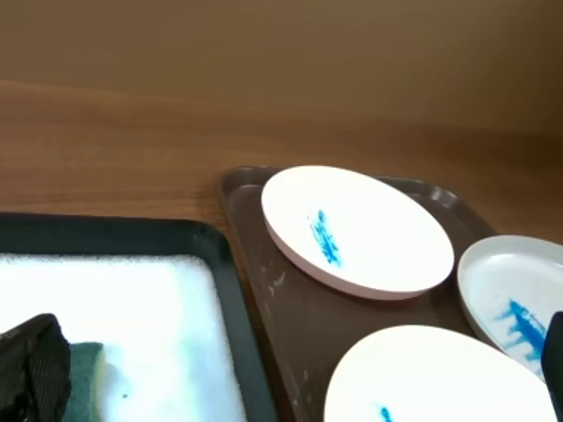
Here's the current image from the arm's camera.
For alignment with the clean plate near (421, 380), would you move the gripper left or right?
Right

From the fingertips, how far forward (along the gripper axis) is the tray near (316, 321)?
19.3 cm

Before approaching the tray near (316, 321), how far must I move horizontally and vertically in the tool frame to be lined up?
0.8 cm to the right, 18.0 cm down

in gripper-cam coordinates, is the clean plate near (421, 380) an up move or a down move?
Down

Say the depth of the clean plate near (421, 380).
31.7 cm

